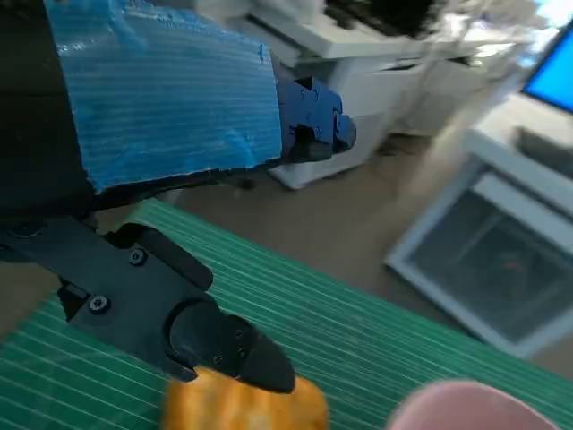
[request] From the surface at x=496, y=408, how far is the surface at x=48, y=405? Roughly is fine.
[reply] ~0.30 m
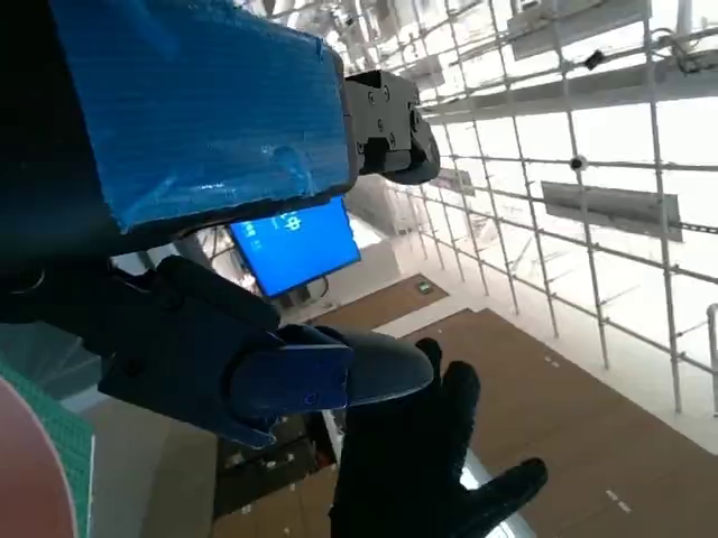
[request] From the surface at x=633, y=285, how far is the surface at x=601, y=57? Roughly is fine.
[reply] ~1.48 m
